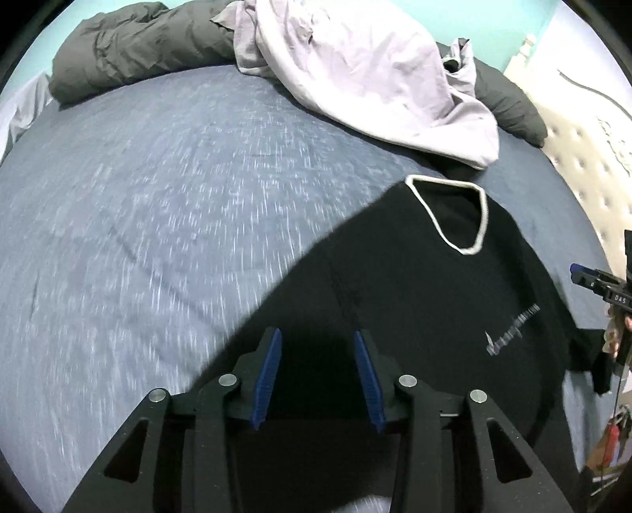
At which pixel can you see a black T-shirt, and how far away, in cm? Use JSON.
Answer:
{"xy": [415, 284], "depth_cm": 18.9}

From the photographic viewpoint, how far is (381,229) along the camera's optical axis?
0.212 m

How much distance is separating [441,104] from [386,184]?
270mm

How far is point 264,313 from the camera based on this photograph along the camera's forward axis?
17.1 cm

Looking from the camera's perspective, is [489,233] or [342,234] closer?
[342,234]

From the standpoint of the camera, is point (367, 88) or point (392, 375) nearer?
point (392, 375)

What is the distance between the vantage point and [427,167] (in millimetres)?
325

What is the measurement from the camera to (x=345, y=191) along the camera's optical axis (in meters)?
0.252

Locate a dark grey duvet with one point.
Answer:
(130, 55)

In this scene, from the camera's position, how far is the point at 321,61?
0.974 ft

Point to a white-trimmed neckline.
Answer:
(454, 215)

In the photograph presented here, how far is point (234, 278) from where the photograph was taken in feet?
0.599

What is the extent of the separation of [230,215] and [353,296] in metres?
0.130

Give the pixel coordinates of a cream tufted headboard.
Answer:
(585,174)

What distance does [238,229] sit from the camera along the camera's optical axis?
0.664 ft

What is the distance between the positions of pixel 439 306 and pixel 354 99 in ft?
1.135

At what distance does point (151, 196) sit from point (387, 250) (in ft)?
0.779

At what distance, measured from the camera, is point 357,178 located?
267 millimetres

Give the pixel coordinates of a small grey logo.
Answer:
(514, 330)

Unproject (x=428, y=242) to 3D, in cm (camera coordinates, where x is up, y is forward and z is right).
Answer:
(2.6, 21.3, 10.5)

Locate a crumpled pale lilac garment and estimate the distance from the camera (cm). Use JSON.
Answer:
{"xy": [375, 79], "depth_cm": 32.1}

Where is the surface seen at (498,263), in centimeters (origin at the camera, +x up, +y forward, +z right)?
(0.8, 23.2, 21.5)

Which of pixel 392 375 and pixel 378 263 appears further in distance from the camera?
pixel 378 263
